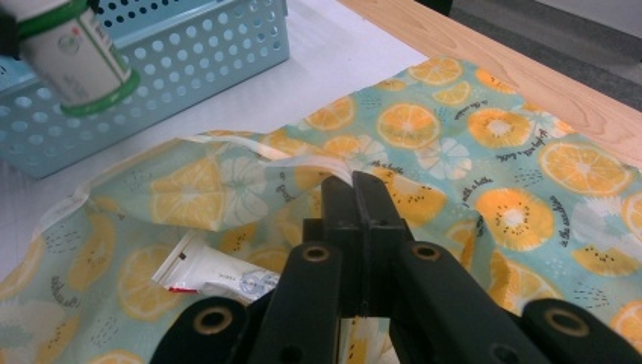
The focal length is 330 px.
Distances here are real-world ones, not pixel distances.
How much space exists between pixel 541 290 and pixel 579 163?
102 millimetres

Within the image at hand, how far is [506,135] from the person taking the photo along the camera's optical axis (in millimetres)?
252

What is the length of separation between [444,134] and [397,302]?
21.8cm

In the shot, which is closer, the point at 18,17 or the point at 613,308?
the point at 18,17

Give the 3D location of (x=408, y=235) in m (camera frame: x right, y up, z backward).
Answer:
(0.023, -0.014, -0.085)

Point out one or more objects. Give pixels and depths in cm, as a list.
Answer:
- white tube (220, 273): 17.4 cm
- perforated blue basket (188, 46): 27.9 cm

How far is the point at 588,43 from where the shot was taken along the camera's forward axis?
127.4 cm

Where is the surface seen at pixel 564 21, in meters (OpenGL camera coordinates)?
(0.987, 0.646, -1.323)

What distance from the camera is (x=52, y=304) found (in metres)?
0.190

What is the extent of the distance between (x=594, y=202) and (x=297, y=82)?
0.847 feet

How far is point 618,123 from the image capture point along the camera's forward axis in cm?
28.2

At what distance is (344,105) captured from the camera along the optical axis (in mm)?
292

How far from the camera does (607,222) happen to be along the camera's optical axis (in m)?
0.204

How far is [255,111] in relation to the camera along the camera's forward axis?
0.311m

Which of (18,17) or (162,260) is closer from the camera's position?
(18,17)

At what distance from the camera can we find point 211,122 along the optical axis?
309 mm

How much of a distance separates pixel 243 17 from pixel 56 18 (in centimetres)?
19.3

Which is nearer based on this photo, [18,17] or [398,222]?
[398,222]
